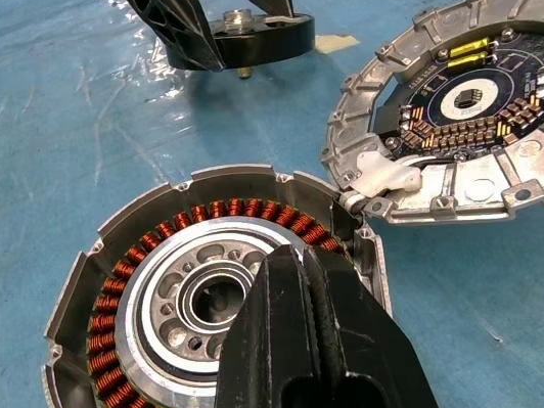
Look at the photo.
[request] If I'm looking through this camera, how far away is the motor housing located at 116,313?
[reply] Looks like 119 millimetres.
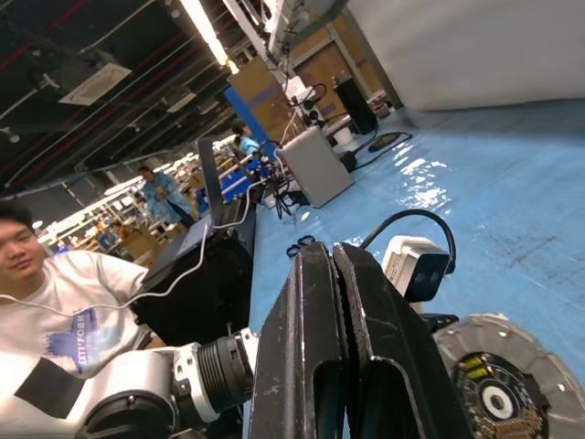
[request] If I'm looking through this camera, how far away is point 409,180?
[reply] Looks like 700 millimetres.
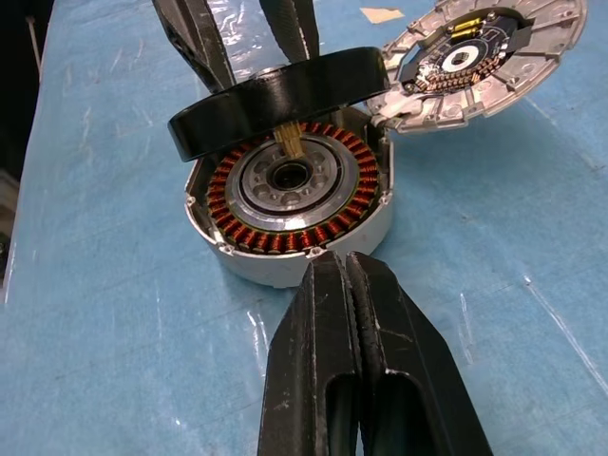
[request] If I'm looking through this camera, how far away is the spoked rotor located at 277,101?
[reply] Looks like 113 millimetres.
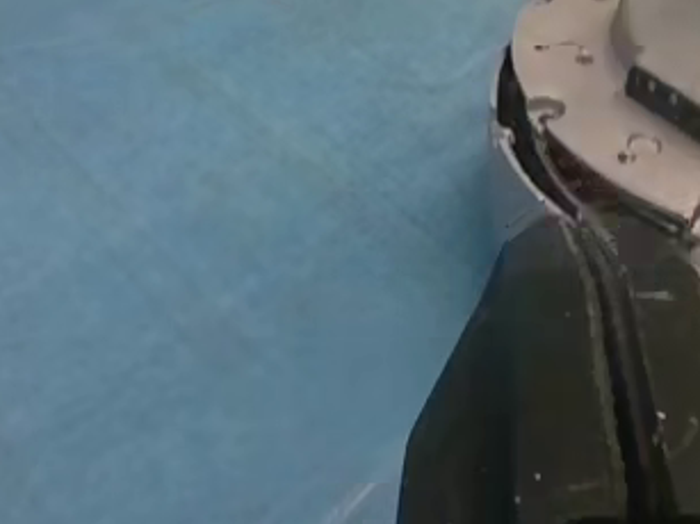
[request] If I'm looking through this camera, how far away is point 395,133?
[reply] Looks like 208 millimetres.
